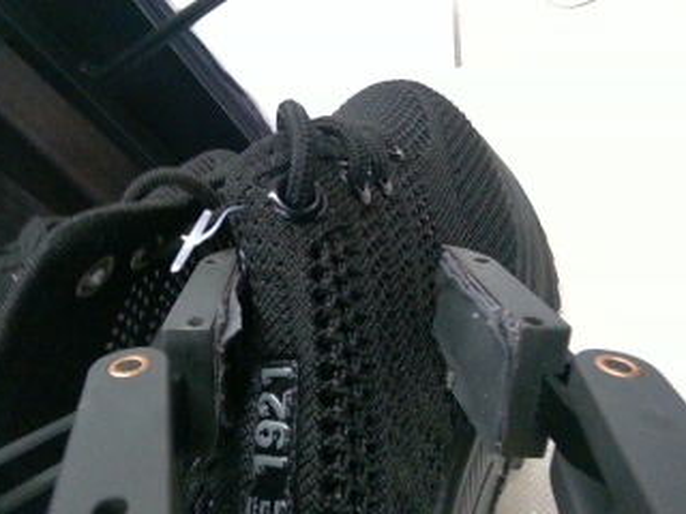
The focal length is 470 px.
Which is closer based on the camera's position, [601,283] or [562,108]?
[601,283]

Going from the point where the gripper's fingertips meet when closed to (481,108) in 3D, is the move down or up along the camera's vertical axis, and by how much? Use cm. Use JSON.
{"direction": "up", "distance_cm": 17.2}

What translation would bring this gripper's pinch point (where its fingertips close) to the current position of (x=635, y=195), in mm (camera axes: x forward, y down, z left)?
(259, -53, -222)

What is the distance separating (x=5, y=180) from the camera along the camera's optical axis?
46.97 inches

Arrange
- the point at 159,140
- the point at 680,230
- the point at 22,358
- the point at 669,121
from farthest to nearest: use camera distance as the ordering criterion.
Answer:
the point at 159,140 → the point at 669,121 → the point at 680,230 → the point at 22,358

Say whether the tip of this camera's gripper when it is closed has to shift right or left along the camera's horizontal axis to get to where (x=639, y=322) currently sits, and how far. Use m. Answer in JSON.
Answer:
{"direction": "right", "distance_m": 0.192}

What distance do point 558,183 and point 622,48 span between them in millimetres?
174

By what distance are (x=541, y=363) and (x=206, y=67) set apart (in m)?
1.43

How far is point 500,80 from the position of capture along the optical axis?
21.30 inches

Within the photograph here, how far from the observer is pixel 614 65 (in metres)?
0.46

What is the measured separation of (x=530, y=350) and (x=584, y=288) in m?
0.31

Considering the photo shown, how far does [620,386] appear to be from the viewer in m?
0.07

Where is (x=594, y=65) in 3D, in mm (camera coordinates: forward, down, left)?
(477, -189, -246)

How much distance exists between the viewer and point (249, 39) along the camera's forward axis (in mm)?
1220

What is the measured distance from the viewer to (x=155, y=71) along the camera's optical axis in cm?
131.2

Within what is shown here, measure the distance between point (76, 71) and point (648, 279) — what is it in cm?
146.0

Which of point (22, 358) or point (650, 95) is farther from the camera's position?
point (650, 95)

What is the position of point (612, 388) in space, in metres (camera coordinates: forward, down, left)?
(0.070, 0.019, -0.038)

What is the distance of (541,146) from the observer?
1.474 ft

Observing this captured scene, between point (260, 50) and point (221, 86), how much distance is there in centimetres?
19.5

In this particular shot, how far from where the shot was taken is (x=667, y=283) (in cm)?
32.3

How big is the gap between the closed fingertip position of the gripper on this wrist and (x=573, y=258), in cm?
30.7

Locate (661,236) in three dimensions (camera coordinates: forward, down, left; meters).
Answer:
(0.343, -0.014, -0.221)

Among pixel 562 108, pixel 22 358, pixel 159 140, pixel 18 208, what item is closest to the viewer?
pixel 22 358

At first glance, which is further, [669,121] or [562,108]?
[562,108]

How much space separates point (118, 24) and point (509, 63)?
3.590ft

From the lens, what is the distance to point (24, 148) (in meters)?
1.26
